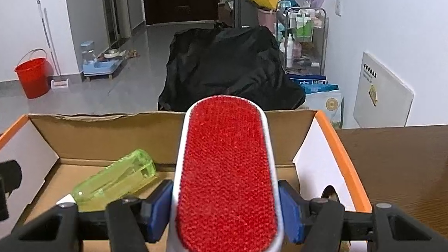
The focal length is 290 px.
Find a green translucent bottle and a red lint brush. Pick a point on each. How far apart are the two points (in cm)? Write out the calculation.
Green translucent bottle: at (129, 175), depth ≈ 27.0 cm
Red lint brush: at (225, 214), depth ≈ 11.6 cm
Offset in the image plane ≈ 9.4 cm
Depth offset = 27.0 - 11.6 = 15.4 cm
Total distance = √(offset in the image plane² + depth offset²) = √(9.4² + 15.4²) = 18.0 cm
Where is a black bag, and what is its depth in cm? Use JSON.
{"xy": [210, 61], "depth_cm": 129.3}
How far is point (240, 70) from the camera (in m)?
1.297
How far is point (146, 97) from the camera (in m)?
2.159
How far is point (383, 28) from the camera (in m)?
0.993
